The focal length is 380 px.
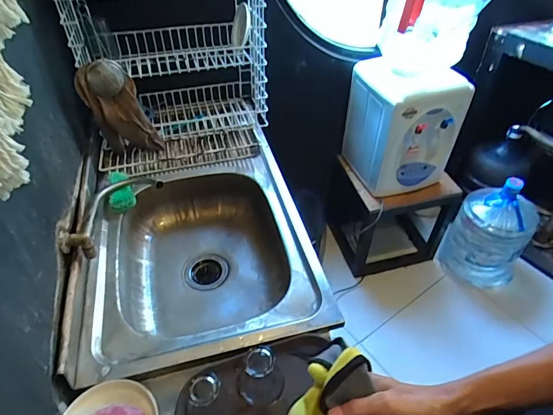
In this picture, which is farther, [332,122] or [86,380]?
[332,122]

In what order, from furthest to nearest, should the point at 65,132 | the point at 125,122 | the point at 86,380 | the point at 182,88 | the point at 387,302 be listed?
the point at 387,302 > the point at 182,88 > the point at 125,122 > the point at 65,132 > the point at 86,380

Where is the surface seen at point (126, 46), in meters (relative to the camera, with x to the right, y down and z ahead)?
(-0.431, -0.463, 1.094)

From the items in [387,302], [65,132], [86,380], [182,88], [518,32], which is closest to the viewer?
[86,380]

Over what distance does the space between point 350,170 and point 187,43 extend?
0.809 metres

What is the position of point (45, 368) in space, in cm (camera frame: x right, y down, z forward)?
(-35.1, 24.4, 57.9)

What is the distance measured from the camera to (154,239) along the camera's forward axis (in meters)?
1.063

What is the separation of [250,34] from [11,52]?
634 mm

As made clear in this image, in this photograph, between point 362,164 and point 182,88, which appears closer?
point 182,88

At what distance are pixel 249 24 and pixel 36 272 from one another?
2.863 feet

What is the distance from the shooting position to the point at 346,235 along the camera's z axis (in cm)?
181.0

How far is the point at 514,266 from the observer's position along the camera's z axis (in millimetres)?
1664

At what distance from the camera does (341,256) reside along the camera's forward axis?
5.795 ft

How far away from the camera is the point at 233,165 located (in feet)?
3.551

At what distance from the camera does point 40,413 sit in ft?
1.796

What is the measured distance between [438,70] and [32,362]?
4.403 feet

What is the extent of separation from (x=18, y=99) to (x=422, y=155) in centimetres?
126.3

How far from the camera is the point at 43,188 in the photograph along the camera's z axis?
71.6 centimetres

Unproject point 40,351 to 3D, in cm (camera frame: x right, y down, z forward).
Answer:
(-35.8, 21.9, 57.9)

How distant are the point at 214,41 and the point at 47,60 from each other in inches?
19.24

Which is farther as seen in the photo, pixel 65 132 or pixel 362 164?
pixel 362 164

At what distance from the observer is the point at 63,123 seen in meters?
0.884

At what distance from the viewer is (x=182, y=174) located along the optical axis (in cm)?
106.3
